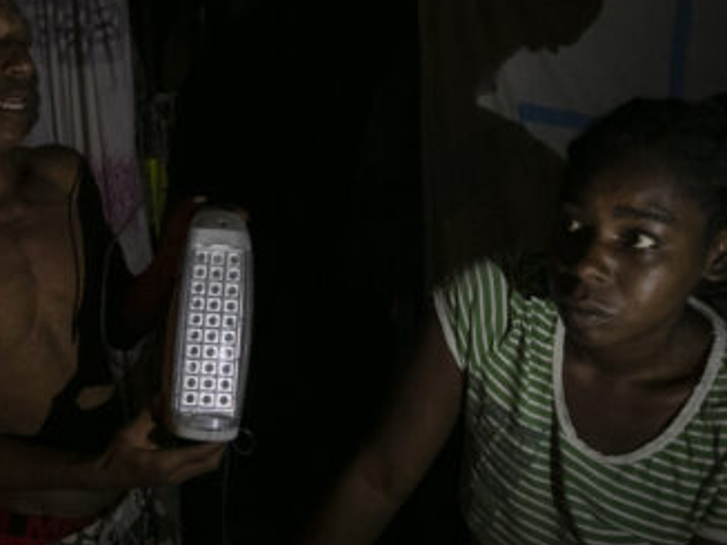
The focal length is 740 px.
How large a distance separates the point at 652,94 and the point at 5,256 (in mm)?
2188

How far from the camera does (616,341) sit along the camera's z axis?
142 centimetres

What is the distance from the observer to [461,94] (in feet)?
8.92

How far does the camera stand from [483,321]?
148cm

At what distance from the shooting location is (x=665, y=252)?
4.37ft

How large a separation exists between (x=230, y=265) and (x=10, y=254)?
894mm

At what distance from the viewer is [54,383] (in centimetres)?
194

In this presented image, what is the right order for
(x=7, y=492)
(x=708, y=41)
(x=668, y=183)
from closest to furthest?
(x=668, y=183), (x=7, y=492), (x=708, y=41)

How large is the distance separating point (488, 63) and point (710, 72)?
699 millimetres

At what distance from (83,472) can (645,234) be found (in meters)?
1.19

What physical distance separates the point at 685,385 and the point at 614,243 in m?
0.31

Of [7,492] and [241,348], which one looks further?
[7,492]

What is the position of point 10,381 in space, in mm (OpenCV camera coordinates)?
(-959, 302, 1876)

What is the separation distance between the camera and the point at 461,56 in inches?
106

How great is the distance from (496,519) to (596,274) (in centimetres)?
56

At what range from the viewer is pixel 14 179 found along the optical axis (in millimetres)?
1999

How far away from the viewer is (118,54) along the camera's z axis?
9.54 ft

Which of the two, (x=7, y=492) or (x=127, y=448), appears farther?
(x=7, y=492)

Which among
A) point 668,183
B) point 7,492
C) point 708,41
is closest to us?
point 668,183

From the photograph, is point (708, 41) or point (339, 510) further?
point (708, 41)

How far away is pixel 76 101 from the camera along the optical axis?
2.89 meters

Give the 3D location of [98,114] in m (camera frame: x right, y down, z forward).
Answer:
(-1.11, -0.66, 2.91)

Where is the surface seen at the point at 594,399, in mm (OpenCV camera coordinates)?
(399, 225, 1480)
